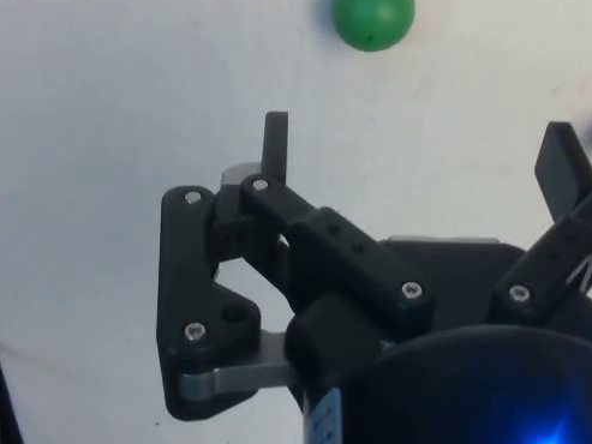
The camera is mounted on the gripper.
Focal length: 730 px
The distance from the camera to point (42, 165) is 48.1 centimeters.
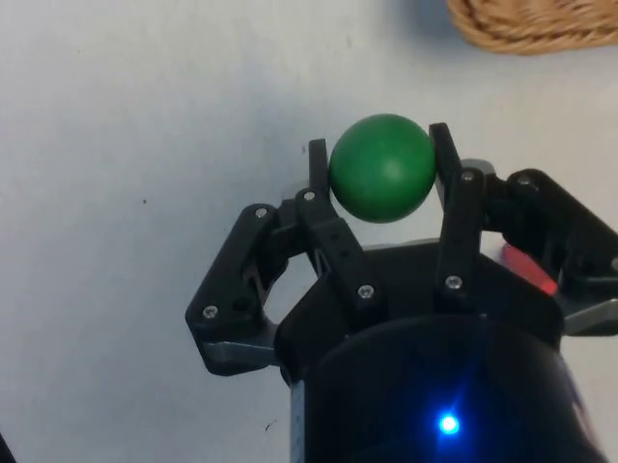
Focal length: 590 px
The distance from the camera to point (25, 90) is 35.5 centimeters.
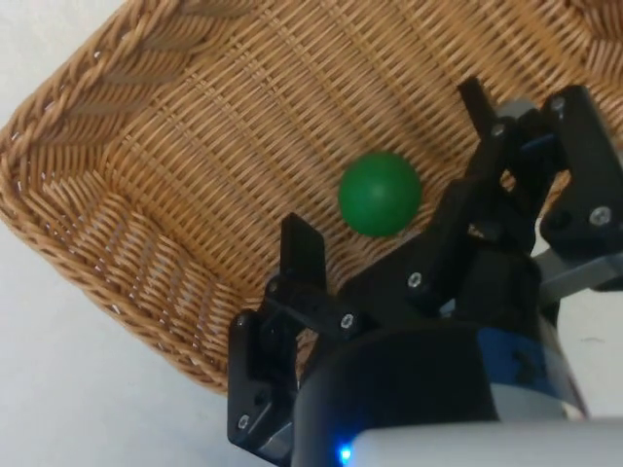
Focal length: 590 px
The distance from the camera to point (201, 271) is 35.6 centimeters.
